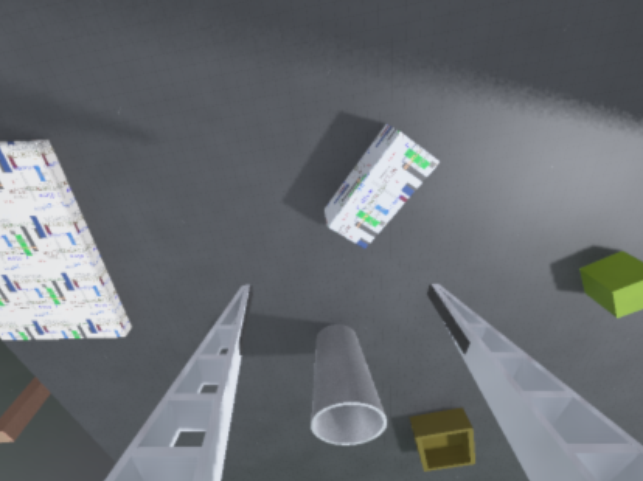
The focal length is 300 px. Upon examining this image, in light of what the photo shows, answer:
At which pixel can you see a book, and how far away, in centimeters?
[11,238], 24.8 centimeters

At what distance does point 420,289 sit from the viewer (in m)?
0.33

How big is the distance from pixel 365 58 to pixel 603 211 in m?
0.25

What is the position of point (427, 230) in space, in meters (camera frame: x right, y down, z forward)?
(0.096, -0.008, 0.292)

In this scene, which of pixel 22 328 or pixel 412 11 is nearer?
pixel 412 11

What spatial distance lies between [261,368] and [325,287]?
0.483 feet

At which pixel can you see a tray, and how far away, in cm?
(448, 446), 47.3 cm

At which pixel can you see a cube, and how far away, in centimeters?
(623, 284), 29.3 centimeters

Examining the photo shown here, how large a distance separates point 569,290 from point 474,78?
0.25m

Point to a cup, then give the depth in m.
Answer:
(344,387), 0.262 m

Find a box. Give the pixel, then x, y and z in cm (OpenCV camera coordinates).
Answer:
(378, 186), at (4.0, -3.8, 23.0)

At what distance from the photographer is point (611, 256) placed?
0.32 meters

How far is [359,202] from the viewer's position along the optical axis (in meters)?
0.23

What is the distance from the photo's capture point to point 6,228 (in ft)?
0.80

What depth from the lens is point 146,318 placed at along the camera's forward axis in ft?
1.05

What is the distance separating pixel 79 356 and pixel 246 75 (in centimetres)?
37.4

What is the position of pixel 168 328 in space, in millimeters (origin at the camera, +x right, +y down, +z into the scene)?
(-175, 101, 328)

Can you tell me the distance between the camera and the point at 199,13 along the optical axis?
0.20m

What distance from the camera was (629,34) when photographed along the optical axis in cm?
23.2

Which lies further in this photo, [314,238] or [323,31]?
[314,238]

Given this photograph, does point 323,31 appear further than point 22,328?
No

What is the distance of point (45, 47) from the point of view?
20.2cm
